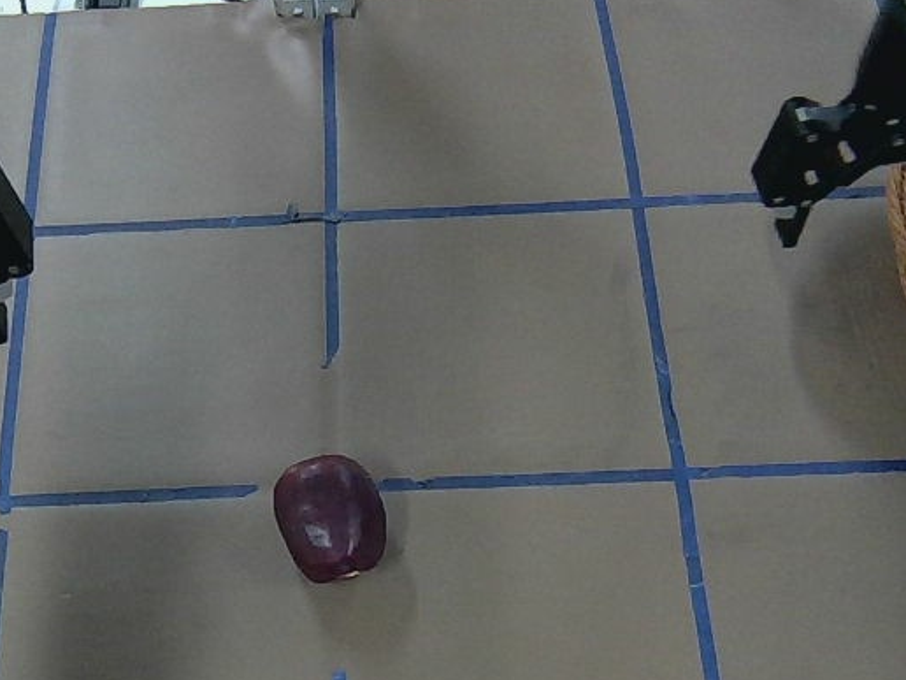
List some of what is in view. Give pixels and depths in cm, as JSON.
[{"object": "dark red apple", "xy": [329, 510], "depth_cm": 80.2}]
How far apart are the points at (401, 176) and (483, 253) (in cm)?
10.2
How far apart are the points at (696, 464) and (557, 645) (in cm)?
17.1
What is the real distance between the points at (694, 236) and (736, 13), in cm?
23.9
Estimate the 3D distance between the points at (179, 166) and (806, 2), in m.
0.552
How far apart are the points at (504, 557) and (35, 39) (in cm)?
62.8
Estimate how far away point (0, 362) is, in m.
0.942
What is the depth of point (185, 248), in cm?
97.7
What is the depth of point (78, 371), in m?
0.940
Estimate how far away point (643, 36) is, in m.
1.041
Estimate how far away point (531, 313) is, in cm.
93.9
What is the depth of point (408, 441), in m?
0.897
